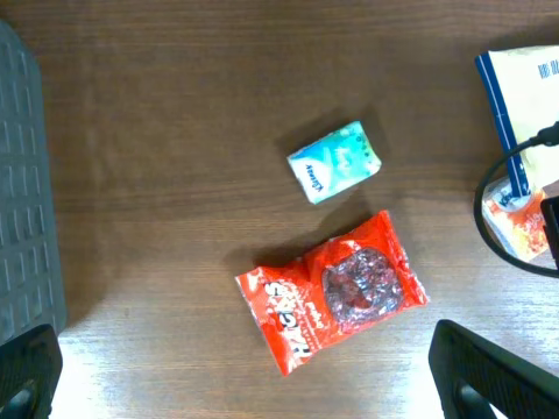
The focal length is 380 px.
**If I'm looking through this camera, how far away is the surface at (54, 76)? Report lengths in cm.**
36.8 centimetres

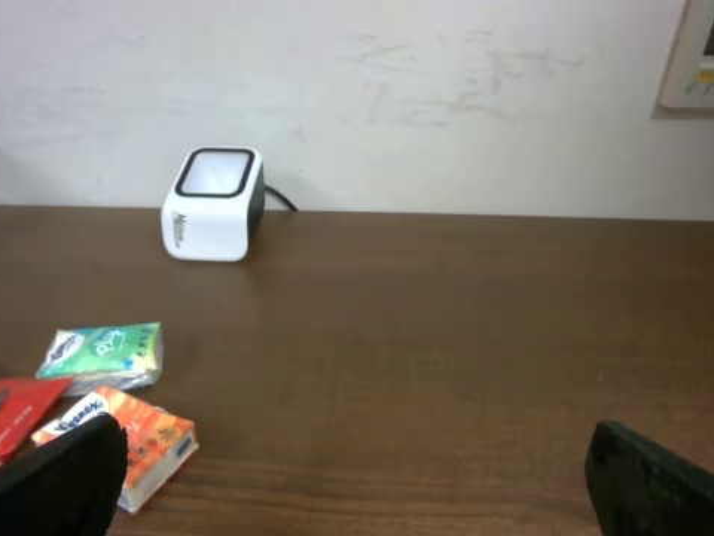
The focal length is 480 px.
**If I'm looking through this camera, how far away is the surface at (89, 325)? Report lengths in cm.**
40.8 centimetres

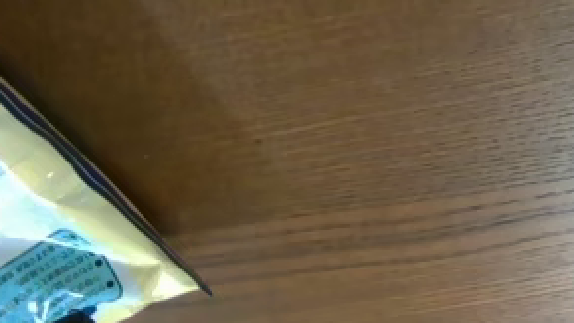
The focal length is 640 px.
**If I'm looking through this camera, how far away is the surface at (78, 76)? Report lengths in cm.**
25.0 centimetres

